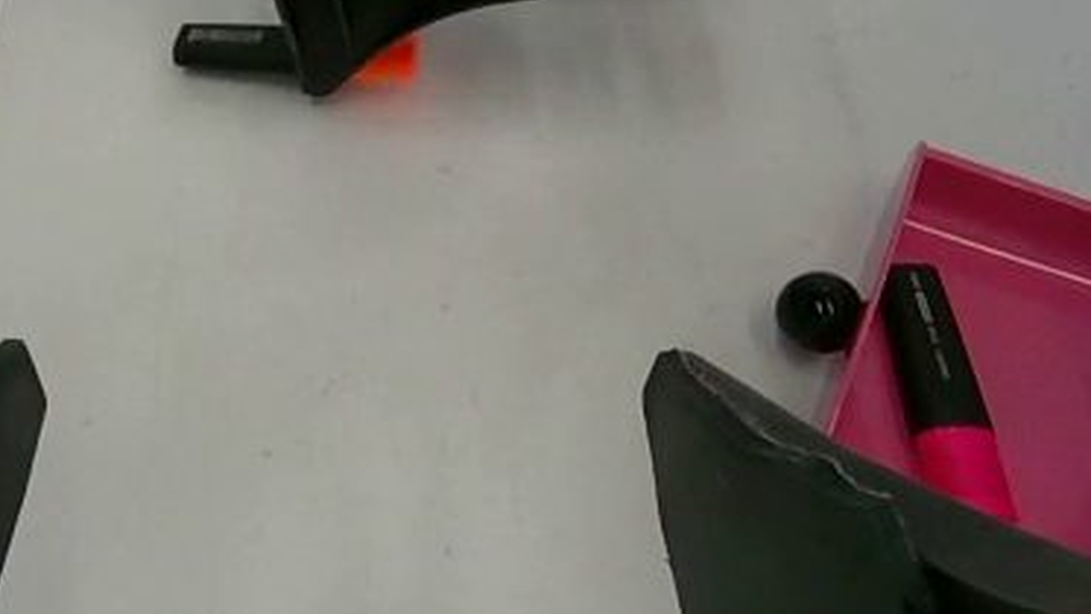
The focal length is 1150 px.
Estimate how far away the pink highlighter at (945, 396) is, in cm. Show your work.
Actual size ~ 2.6 cm
Opposite edges: (905, 408), (978, 387)
Size in the image = sqrt((978 - 905)**2 + (408 - 387)**2) = 76 px
Depth = focal length * actual size / size in the image = 1150 * 2.6 / 76 = 39.3 cm
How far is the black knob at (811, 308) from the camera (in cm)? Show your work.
Actual size ~ 2.8 cm
Opposite edges: (779, 296), (855, 326)
Size in the image = sqrt((855 - 779)**2 + (326 - 296)**2) = 82 px
Depth = focal length * actual size / size in the image = 1150 * 2.8 / 82 = 39.3 cm
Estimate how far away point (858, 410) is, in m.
0.42
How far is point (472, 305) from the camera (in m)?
0.44
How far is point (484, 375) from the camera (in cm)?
42.8
